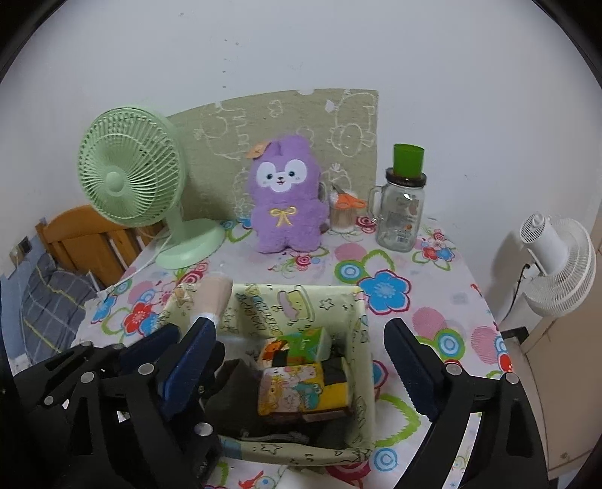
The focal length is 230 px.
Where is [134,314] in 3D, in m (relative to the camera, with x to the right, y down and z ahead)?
(-0.292, 0.100, 0.325)

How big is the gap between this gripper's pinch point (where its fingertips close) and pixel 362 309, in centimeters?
8.3

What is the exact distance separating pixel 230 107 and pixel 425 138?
413 millimetres

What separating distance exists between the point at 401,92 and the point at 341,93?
0.404 ft

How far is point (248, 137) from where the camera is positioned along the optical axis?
0.431 meters

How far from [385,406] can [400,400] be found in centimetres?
1.8

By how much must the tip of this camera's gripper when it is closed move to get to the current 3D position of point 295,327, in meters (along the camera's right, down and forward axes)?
(-0.005, 0.040, 0.116)

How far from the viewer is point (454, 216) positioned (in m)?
0.485

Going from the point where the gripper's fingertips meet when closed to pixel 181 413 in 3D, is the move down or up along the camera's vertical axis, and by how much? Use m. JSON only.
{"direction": "down", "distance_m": 0.025}

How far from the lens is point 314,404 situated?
151 millimetres

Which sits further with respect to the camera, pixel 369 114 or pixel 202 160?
pixel 202 160

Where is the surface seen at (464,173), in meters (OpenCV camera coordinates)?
(0.386, -0.197, 0.417)

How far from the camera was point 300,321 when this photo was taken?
23.8cm

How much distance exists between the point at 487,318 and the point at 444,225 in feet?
1.025

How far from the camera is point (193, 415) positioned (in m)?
0.070

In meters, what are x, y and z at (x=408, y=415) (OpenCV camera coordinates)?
(0.117, 0.168, 0.184)

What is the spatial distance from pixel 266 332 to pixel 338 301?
94 millimetres

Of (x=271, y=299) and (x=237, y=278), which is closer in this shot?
(x=271, y=299)

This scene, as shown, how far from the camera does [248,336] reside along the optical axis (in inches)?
10.44

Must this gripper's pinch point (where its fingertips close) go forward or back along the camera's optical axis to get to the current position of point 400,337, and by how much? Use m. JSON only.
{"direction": "back", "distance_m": 0.033}

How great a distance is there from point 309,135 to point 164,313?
406 millimetres

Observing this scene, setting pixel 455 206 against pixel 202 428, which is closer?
pixel 202 428

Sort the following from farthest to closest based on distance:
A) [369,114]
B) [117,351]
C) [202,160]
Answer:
[202,160] > [369,114] > [117,351]

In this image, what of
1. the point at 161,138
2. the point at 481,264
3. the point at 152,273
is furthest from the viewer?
the point at 481,264

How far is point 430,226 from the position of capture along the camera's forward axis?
46.3 centimetres

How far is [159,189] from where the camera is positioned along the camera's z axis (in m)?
0.297

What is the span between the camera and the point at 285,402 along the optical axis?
0.508ft
